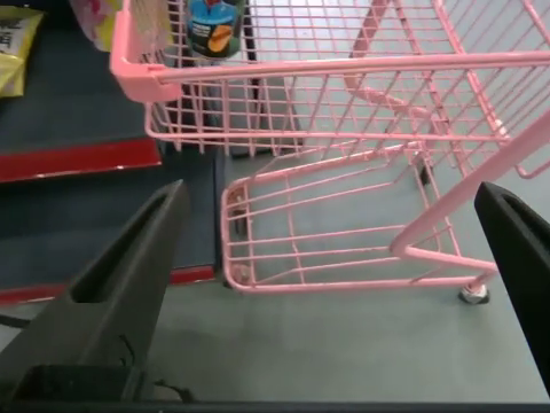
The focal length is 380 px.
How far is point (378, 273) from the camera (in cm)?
96.0
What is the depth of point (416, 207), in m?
1.040
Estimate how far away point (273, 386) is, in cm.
85.5
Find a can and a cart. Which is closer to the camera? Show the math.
Can: pixel (214, 18), depth: about 41.0 cm
Cart: pixel (517, 57), depth: about 27.8 cm
Depths: 27.8 < 41.0
Closer: cart
